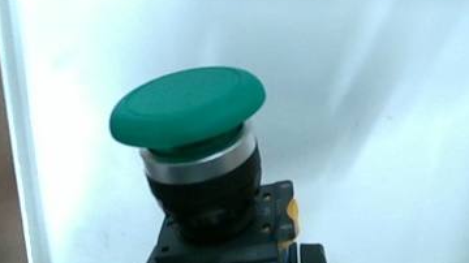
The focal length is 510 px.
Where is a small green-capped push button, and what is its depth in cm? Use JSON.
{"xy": [186, 107], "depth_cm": 12.4}
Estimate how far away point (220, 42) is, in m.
0.236
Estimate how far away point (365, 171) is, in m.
0.271
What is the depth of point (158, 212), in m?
0.269
